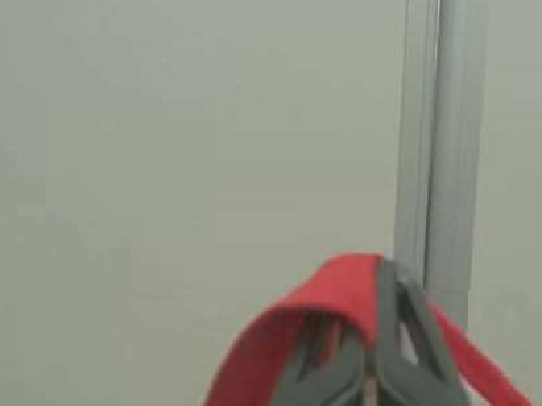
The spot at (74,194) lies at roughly 42.2 cm from the camera.
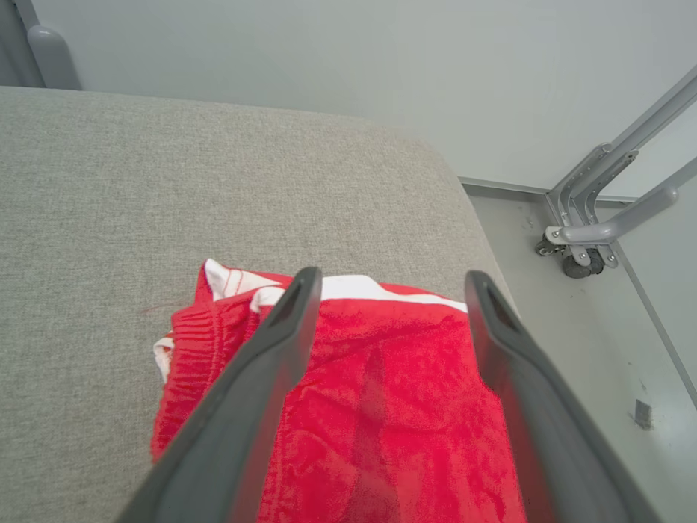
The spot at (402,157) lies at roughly 32.6 cm from the camera.
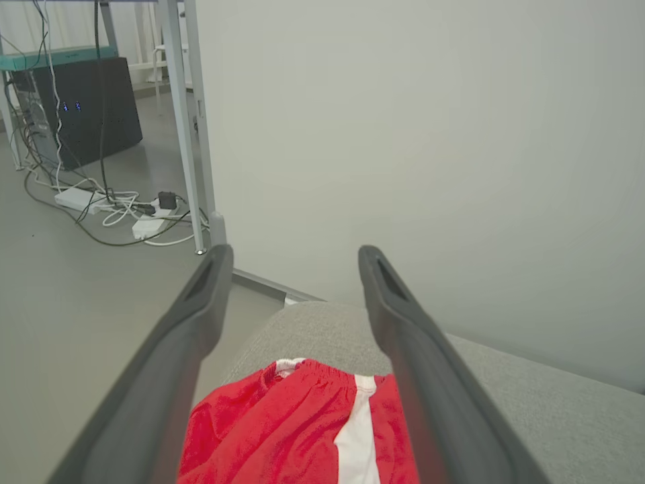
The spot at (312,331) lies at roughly 38.8 cm from the camera.
